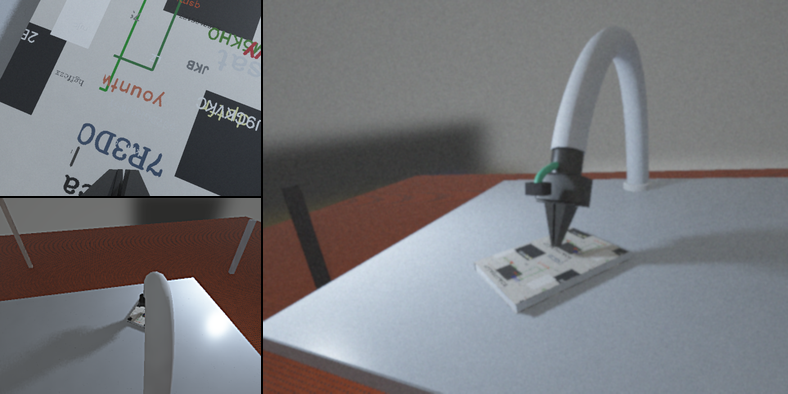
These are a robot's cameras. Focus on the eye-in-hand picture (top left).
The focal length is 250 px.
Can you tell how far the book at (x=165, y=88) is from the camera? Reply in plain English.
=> About 0.123m.
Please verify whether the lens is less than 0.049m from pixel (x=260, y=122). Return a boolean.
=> false
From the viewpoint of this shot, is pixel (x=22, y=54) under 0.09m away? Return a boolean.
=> false
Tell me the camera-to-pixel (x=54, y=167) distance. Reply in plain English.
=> 0.124m from the camera.
